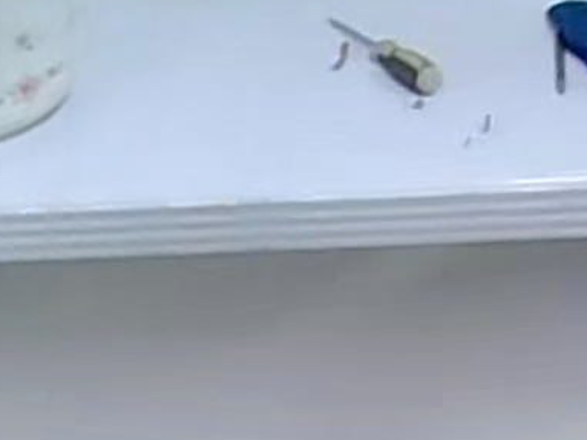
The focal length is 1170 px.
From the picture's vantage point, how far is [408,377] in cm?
205.2

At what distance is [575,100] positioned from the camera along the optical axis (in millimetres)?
1037

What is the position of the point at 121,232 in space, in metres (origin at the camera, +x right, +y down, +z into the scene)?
(-0.145, 0.010, 0.981)

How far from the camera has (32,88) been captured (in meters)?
1.050

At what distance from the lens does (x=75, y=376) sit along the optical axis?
1.918 meters

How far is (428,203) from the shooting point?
3.159 feet

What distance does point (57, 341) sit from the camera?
185.6 centimetres

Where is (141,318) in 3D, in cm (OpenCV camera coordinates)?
(-24.4, 15.8, 186.8)

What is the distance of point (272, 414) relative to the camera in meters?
2.119

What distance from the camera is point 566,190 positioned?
95.7 cm

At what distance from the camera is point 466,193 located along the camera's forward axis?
96.1 centimetres

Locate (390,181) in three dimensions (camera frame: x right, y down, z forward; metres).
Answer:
(0.122, -0.049, 1.494)
